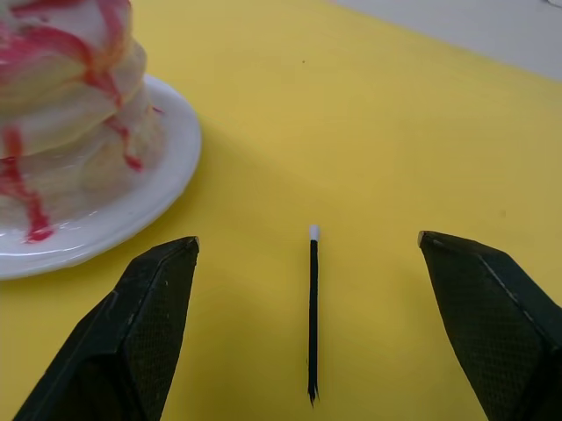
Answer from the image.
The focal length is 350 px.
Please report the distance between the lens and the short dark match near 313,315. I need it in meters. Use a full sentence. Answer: From the lens, the short dark match near 313,315 is about 0.115 m away.
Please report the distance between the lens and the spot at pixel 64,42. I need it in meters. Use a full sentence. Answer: From the lens, the spot at pixel 64,42 is about 0.088 m away.
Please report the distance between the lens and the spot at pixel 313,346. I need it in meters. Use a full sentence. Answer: From the lens, the spot at pixel 313,346 is about 0.109 m away.
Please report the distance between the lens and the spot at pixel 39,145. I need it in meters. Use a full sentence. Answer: From the lens, the spot at pixel 39,145 is about 0.096 m away.
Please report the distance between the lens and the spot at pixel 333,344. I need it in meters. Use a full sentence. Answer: From the lens, the spot at pixel 333,344 is about 0.111 m away.
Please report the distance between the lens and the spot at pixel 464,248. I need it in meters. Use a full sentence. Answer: From the lens, the spot at pixel 464,248 is about 0.081 m away.
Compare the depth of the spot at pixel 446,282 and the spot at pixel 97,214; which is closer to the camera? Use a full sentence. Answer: Between the spot at pixel 446,282 and the spot at pixel 97,214, the one more in the foreground is the spot at pixel 446,282.
